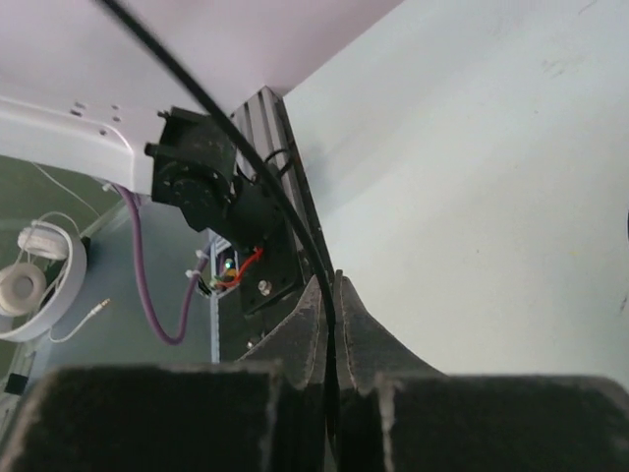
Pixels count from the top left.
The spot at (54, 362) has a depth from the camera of 0.63 m.
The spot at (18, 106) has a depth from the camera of 0.34 m.
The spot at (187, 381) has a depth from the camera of 0.03 m.
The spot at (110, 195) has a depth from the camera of 0.84 m.
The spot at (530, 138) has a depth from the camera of 0.33 m.
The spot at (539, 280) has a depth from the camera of 0.27 m.
